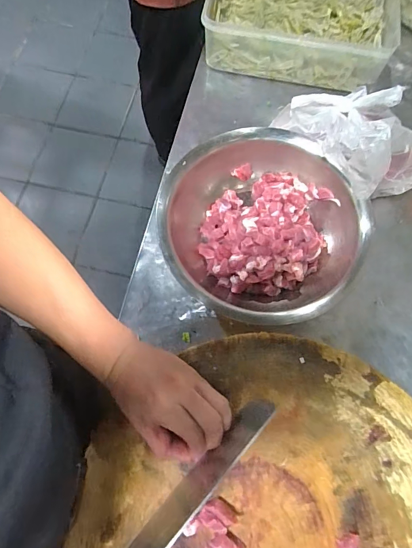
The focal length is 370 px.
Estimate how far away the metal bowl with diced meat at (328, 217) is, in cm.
59.7
